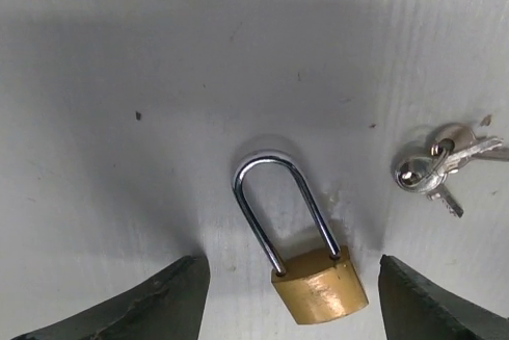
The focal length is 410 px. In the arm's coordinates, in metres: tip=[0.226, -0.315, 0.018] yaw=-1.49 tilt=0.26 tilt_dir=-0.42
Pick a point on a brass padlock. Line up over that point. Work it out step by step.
Brass padlock: pixel (318, 286)
Spot straight below the gripper: (290, 262)
Gap right in the picture ≈ 0.009 m
Gap up in the picture ≈ -0.005 m
Picture right, in the arm's axes = (cos(yaw), sin(yaw)) = (cos(-1.49), sin(-1.49)) = (0.081, -0.997)
Picture up, in the arm's axes = (-sin(yaw), cos(yaw)) = (0.997, 0.081)
Move = gap right · picture right + gap up · picture up = 0.009 · (0.081, -0.997) + (-0.005) · (0.997, 0.081) = (-0.004, -0.009) m
Goal = tip + move = (0.226, -0.315) + (-0.004, -0.009) = (0.222, -0.324) m
Distance to move = √((-0.004)² + (-0.009)²) = 0.010 m
Already lined up (within 0.02 m)? 0.010 < 0.02, so yes
